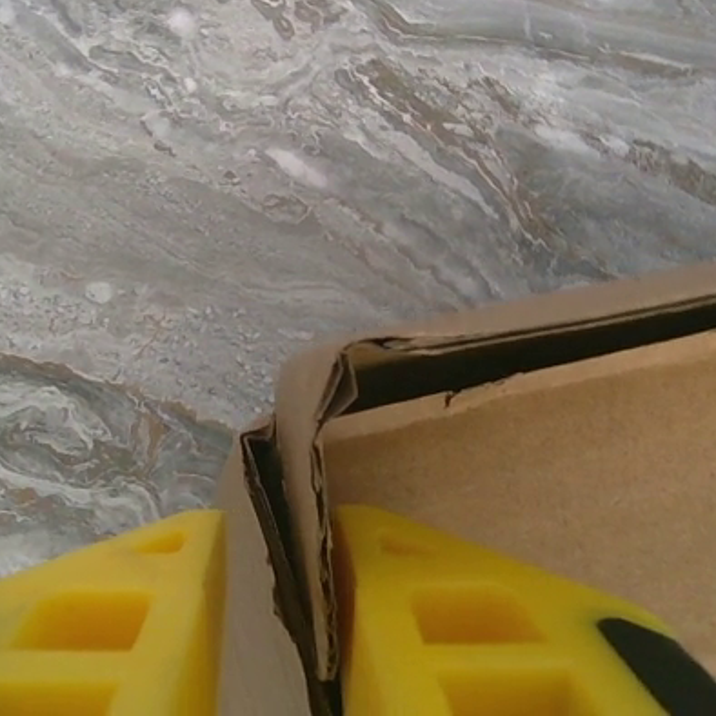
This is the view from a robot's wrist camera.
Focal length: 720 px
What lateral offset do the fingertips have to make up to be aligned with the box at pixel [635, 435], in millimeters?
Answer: right: 58
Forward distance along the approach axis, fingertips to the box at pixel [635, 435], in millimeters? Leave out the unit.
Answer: 26
